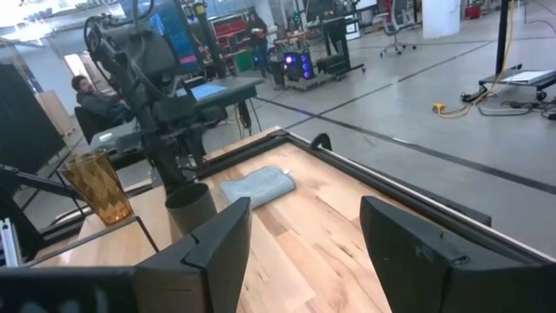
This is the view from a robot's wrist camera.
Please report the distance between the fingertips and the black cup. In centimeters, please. 38.0 cm away.
